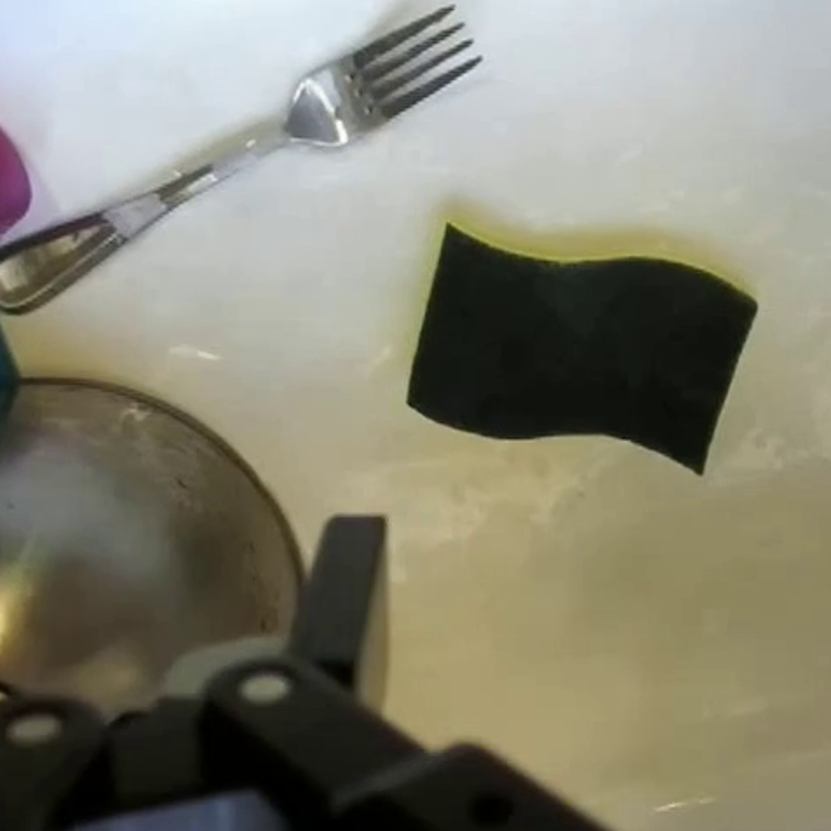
* **the sponge grip opening:** 67 mm.
* **the sponge depth (from camera):** 465 mm.
* **the sponge size along longest axis:** 115 mm.
